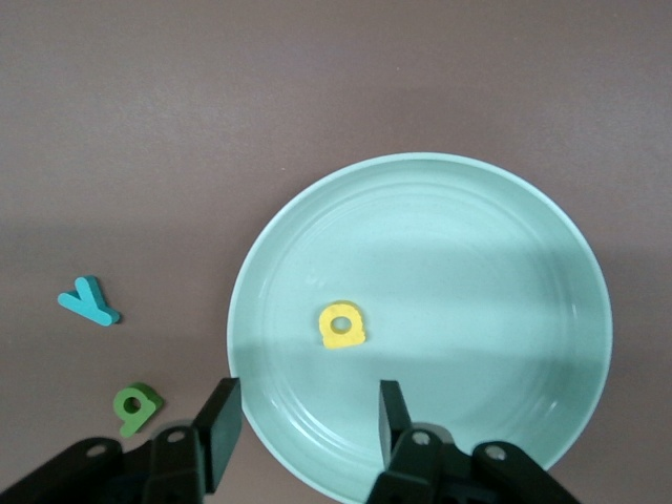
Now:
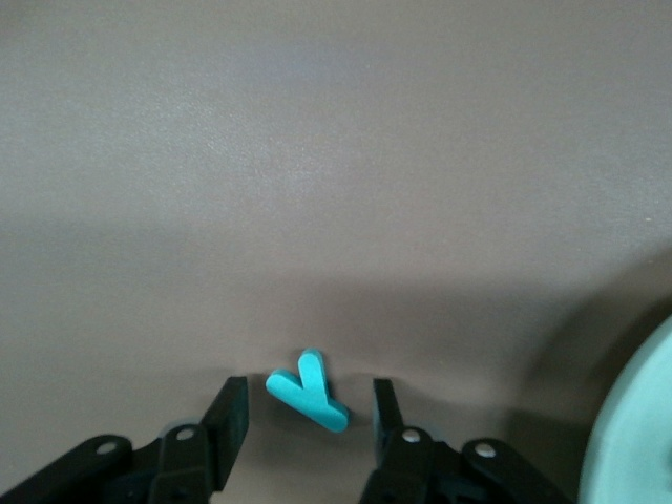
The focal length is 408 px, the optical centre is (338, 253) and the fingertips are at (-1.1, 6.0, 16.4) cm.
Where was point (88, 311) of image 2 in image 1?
out of view
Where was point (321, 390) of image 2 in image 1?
[92, 299]
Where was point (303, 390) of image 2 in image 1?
[81, 301]
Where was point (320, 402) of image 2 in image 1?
[93, 307]
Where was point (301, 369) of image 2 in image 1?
[77, 287]
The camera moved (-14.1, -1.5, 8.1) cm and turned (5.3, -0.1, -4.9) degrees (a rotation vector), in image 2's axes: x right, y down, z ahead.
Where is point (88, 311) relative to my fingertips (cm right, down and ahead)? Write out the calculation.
Match in image 1: out of view, so can't triangulate
Depth by eye ≈ 16.6 cm
Right of the camera = (x − centre x) × depth ÷ focal length = (88 − 338) × 16.6 ÷ 408 = -10.2 cm
Down from the camera = (y − centre y) × depth ÷ focal length = (311 − 253) × 16.6 ÷ 408 = 2.4 cm
Offset = (right, down, depth) − fingertips = (-10.2, 2.4, 16.6) − (-1.1, 6.0, 16.4) = (-9.1, -3.6, 0.2) cm
Between the fingers? no
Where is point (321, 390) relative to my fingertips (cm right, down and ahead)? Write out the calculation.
Match in image 1: (92, 299)
Lens distortion: small
Corrected for the turn = (92, 299) rotated by (-5.3, 0.1, 4.9) degrees = (85, 316)
Parallax in x = 85 − 321 = -236 px
Pixels from centre = 85 − 338 = -253 px
Depth = (focal length × move right − pixels from centre × move ahead) ÷ parallax = (408 × (-14.1) − (-253) × 8.1) ÷ (-236) = (-5752.8 − (-2049.3)) ÷ (-236) = -3703.5 ÷ (-236) = 15.7 cm
Right of the camera = (x − centre x) × depth ÷ focal length = (321 − 338) × 15.7 ÷ 408 = -0.7 cm
Down from the camera = (y − centre y) × depth ÷ focal length = (390 − 253) × 15.7 ÷ 408 = 5.3 cm
Offset = (right, down, depth) − fingertips = (-0.7, 5.3, 15.7) − (-1.1, 6.0, 16.4) = (0.4, -0.7, -0.7) cm
Between the fingers? yes
